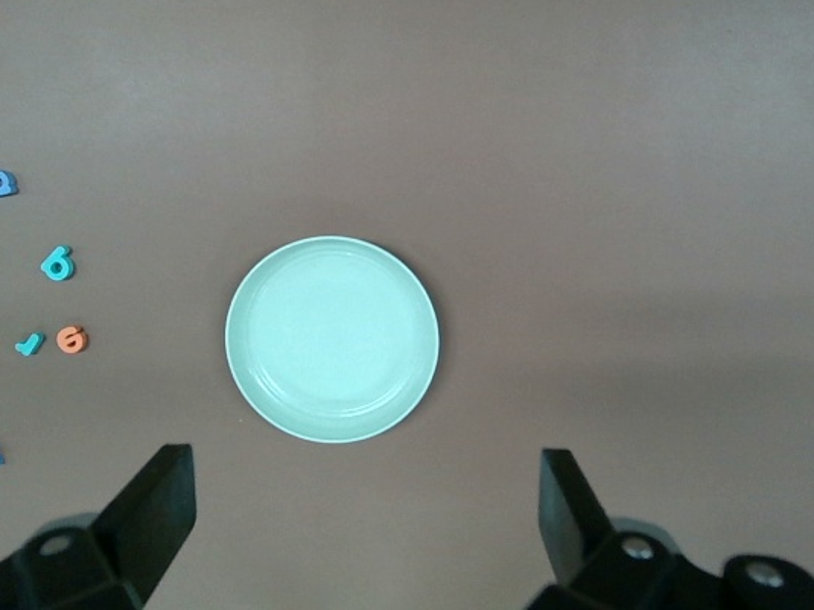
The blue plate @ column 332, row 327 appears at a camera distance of 565 mm.
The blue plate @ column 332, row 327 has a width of 200 mm.
